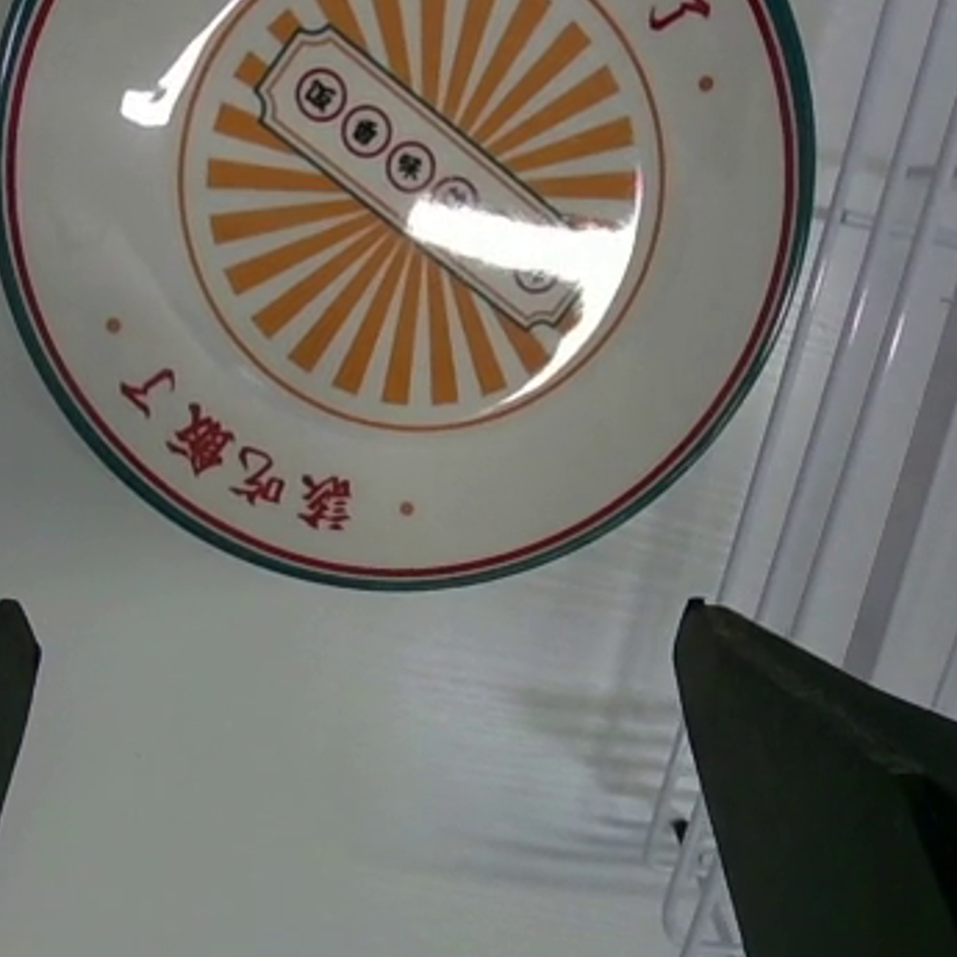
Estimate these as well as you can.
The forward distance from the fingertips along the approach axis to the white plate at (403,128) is 16.2cm.
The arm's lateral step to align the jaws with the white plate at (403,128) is 0.9cm right.
